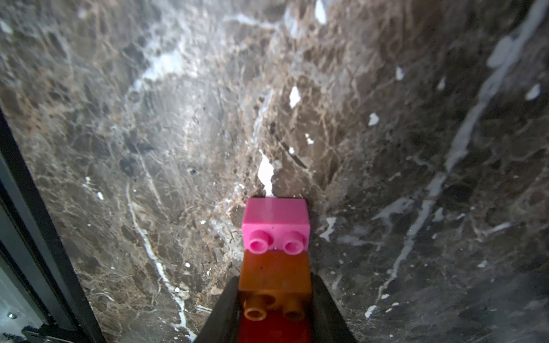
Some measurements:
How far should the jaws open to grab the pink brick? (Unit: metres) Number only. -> 0.031
